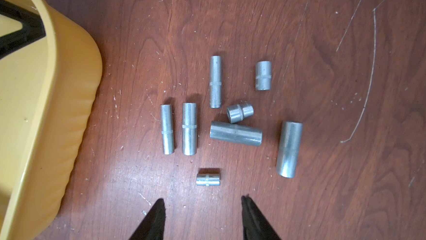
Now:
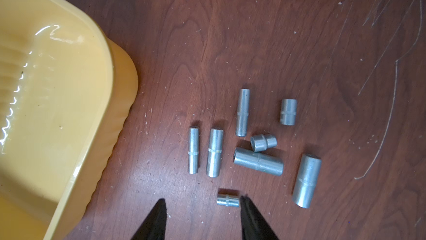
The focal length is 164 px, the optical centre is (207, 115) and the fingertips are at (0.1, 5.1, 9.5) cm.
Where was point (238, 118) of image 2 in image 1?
[211, 89]
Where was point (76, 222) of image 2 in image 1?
[49, 219]
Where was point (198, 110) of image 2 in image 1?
[170, 87]
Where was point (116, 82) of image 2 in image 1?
[64, 54]
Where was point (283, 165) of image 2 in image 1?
[264, 136]
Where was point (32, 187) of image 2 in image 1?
out of view
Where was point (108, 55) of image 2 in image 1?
[48, 20]
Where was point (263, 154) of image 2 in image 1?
[242, 125]
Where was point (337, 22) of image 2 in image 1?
out of view
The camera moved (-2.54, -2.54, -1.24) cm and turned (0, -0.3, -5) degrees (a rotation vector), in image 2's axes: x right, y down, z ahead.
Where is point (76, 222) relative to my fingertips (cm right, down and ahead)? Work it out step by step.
In image 1: (49, 219)
Lens distortion: small
With the camera's turn undone = (49, 219) rotated by (0, 0.3, 5) degrees = (42, 204)
Parallax in x = 42 - 76 = -34 px
Pixels from centre = 42 - 207 = -165 px
Depth = (focal length * move right - pixels from centre * move ahead) / parallax = (164 * (-2.54) - (-165) * (-1.24)) / (-34) = (-416.56 - 204.6) / (-34) = -621.16 / (-34) = 18.3 cm
Right of the camera ≈ -14.5 cm
Down from the camera ≈ 11.1 cm
Offset = (right, down, depth) - fingertips = (-14.5, 11.1, 18.3) - (0.1, 5.1, 9.5) = (-14.6, 6.0, 8.8) cm
Between the fingers? no
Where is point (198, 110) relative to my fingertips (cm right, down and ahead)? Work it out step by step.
In image 1: (170, 87)
Lens distortion: small
With the camera's turn undone = (170, 87) rotated by (0, 0.3, 5) degrees = (173, 84)
Parallax in y = 84 - 110 = -26 px
Pixels from centre = 84 - 115 = -31 px
Depth = (focal length * move down - pixels from centre * move ahead) / parallax = (164 * (-2.54) - (-31) * (-1.24)) / (-26) = (-416.56 - 38.44) / (-26) = -455 / (-26) = 17.5 cm
Right of the camera = (x - centre x) * depth / focal length = (198 - 207) * 17.5 / 164 = -1.0 cm
Down from the camera = (y - centre y) * depth / focal length = (110 - 115) * 17.5 / 164 = -0.5 cm
Offset = (right, down, depth) - fingertips = (-1.0, -0.5, 17.5) - (0.1, 5.1, 9.5) = (-1.1, -5.6, 8.0) cm
Between the fingers? no
